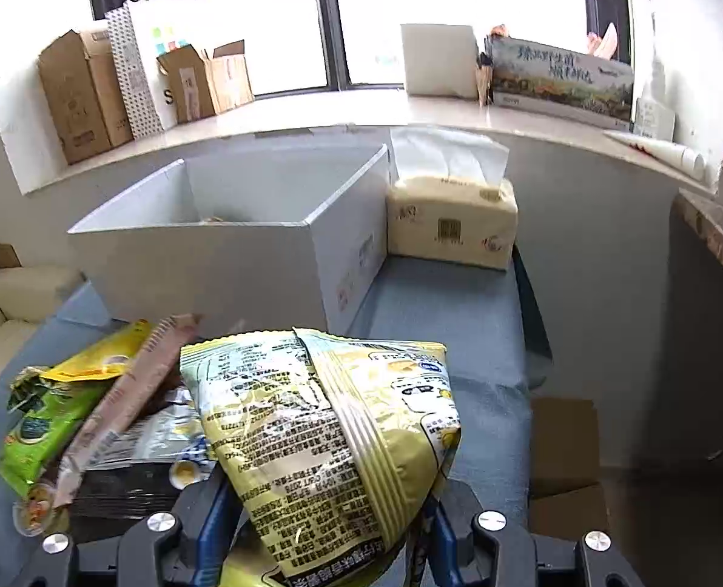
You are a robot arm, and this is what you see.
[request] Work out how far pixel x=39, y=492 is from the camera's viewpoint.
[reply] 15.8 cm
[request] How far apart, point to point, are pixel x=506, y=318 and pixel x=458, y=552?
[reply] 28.8 cm
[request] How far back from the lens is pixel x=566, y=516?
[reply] 48.9 cm
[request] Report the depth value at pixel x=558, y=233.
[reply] 47.2 cm
